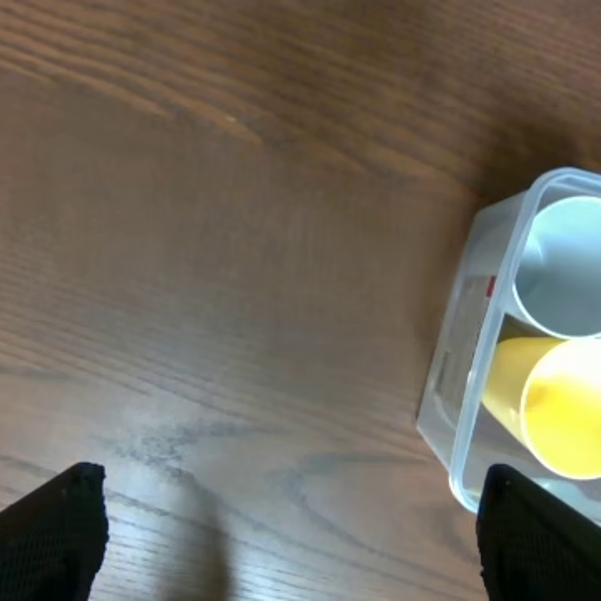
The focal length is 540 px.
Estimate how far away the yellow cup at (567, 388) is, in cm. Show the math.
Actual size ≈ 7.4 cm
Edge pixels: (565, 476), (569, 341)
Size in pixels = √((569 - 565)² + (476 - 341)²) = 135 px
Distance = focal length × actual size / size in pixels = 540 × 7.4 / 135 = 29.6 cm
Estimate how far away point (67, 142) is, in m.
0.346
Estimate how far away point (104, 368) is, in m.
0.358
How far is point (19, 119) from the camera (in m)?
0.343
